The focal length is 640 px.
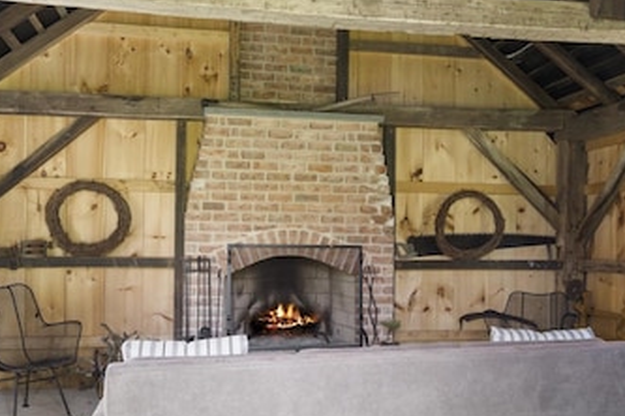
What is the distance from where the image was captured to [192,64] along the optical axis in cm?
638

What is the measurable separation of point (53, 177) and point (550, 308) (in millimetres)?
5197

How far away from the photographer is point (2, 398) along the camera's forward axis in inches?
218

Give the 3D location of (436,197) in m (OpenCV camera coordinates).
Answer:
(1.30, -0.10, 6.78)

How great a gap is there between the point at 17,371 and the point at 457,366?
11.1 ft

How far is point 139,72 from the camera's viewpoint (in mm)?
6285

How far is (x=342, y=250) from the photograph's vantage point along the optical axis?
6231mm

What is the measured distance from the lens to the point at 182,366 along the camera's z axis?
2619 mm

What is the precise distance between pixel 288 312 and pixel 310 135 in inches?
70.7

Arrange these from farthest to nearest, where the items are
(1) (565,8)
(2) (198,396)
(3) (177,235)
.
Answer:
(3) (177,235), (1) (565,8), (2) (198,396)

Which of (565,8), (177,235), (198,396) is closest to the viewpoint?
(198,396)

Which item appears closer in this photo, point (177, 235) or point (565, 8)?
point (565, 8)

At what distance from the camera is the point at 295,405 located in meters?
2.68

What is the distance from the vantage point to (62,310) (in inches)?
237

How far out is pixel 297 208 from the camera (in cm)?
613

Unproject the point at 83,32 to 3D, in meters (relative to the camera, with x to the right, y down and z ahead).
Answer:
(-2.16, -1.64, 6.19)

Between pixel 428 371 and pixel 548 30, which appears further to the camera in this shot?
pixel 548 30

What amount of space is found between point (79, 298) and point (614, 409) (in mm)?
4753

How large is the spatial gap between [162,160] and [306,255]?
66.3 inches

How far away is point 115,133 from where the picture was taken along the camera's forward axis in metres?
6.22

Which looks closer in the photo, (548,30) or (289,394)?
(289,394)

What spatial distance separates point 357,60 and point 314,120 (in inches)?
37.4

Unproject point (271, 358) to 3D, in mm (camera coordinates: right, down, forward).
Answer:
(-174, 642, 2699)
